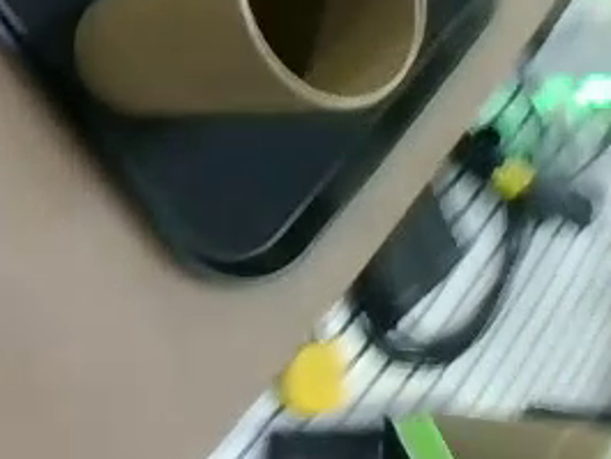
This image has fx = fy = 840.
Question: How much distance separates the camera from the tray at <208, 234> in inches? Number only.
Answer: 17.0

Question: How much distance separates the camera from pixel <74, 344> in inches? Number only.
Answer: 15.3

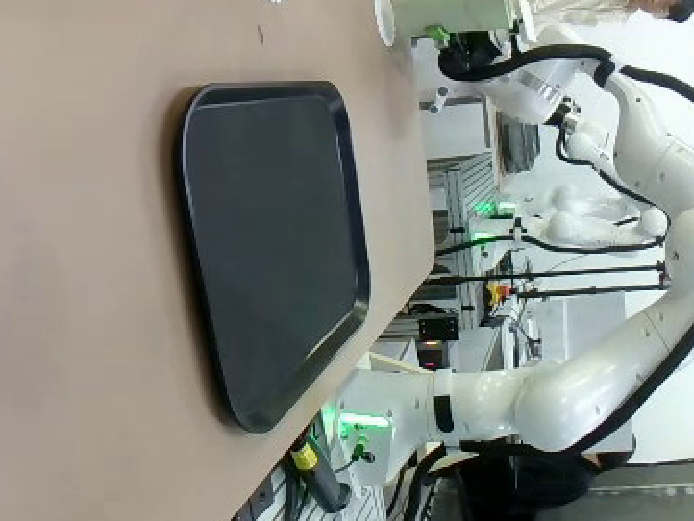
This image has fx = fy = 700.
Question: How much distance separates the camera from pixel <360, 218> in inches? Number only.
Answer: 31.1

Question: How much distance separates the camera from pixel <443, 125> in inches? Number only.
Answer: 122.7

